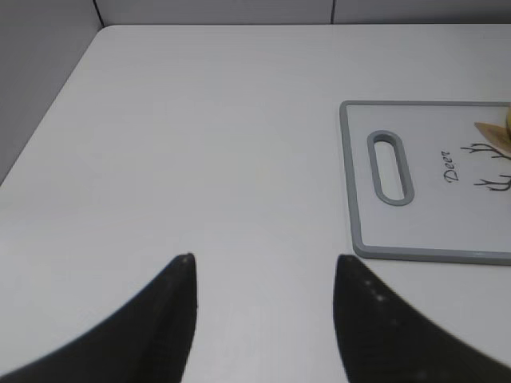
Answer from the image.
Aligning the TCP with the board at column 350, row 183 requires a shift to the right.
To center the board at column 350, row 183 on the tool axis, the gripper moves 9.7 cm to the right and 8.2 cm down.
